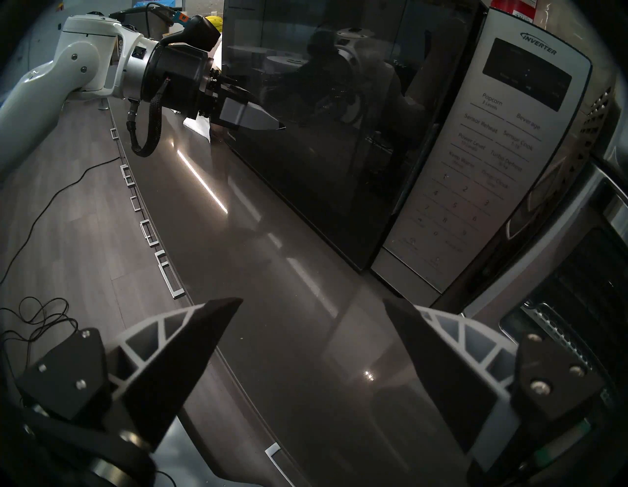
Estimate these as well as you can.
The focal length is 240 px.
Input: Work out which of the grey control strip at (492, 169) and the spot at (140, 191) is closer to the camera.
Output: grey control strip at (492, 169)
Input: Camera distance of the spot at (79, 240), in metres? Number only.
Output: 1.26
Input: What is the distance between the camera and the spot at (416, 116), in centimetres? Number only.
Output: 20
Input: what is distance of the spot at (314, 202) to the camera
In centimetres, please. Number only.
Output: 35
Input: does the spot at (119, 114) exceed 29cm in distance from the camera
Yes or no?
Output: Yes.
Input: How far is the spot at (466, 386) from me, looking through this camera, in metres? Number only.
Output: 0.06
